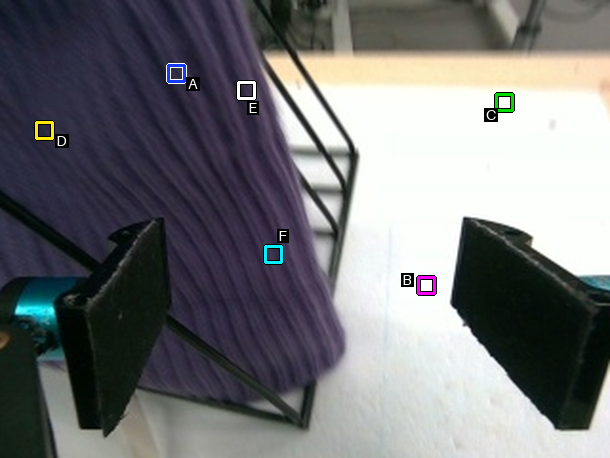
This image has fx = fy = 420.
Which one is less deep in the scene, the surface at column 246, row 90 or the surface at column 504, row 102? The surface at column 246, row 90.
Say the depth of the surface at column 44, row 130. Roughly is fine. 89 millimeters.
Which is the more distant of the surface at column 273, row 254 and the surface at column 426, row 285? The surface at column 426, row 285.
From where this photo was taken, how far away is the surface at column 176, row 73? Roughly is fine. 79 millimeters.
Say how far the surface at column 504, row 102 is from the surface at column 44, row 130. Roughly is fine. 280 millimeters.
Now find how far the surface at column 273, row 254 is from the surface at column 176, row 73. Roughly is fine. 59 millimeters.
